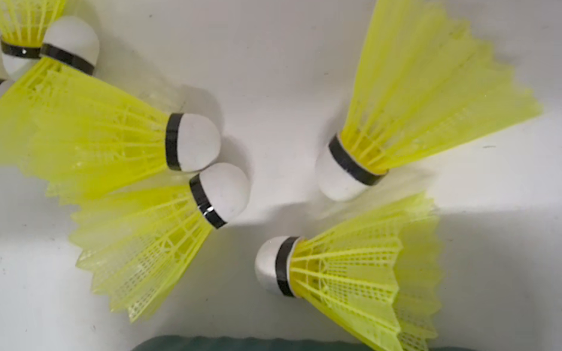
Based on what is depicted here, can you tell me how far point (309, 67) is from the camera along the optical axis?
185 mm

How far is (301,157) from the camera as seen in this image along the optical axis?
0.191 meters

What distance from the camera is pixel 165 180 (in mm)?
192

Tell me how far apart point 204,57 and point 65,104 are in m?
0.067

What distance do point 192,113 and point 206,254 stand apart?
2.74 inches

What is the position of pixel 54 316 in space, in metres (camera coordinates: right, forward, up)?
(-0.150, 0.249, -0.087)

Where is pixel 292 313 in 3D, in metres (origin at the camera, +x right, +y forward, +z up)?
(0.005, 0.203, -0.066)

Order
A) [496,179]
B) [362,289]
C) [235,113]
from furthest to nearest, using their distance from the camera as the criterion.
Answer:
1. [235,113]
2. [496,179]
3. [362,289]

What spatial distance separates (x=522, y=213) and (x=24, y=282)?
28.5 cm

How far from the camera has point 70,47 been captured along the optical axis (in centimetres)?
19.4

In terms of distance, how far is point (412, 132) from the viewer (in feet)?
0.491

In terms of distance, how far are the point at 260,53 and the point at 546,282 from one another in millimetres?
150

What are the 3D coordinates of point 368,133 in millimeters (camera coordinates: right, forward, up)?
(33, 159, 14)

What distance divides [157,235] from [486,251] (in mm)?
142

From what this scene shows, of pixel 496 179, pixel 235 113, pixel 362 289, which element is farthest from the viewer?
pixel 235 113

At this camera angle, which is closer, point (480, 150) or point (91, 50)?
point (480, 150)

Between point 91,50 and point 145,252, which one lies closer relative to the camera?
point 145,252

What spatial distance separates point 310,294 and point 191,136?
0.084 m

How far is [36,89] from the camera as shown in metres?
0.186

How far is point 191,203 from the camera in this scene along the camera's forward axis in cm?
18.3

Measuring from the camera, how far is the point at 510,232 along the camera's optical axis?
17.1cm

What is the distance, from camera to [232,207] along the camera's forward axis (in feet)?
0.606
